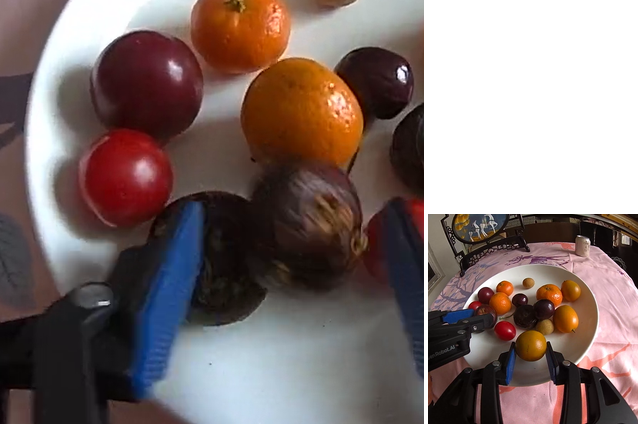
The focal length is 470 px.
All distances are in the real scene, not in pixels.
Question: How far apart, point to point, are the point at (383, 414) and the point at (136, 414)? Tell me briefly.
Answer: Estimated: 8.0 cm.

Question: I want to know how far the point at (206, 75) is from the point at (286, 336). Tell me briefly.
Answer: Around 10.4 cm, point to point.

Question: Give me the depth of the point at (362, 65). Tell me briefly.
Answer: About 15.6 cm.

Question: From the camera's point of view, which is nearer: the point at (383, 414) or the point at (136, 22)? Tell me briefly.
Answer: Pretty sure it's the point at (383, 414).

Question: nearer the camera? the point at (206, 75) or the point at (136, 414)
Tell me briefly.
Answer: Pretty sure it's the point at (136, 414).

Question: How much distance lies between the point at (343, 340) and the point at (136, 22), point to point? Tell me briefly.
Answer: My estimate is 14.5 cm.

Question: What's the depth to the point at (343, 340)? Tell me briefly.
Answer: Approximately 15.1 cm.

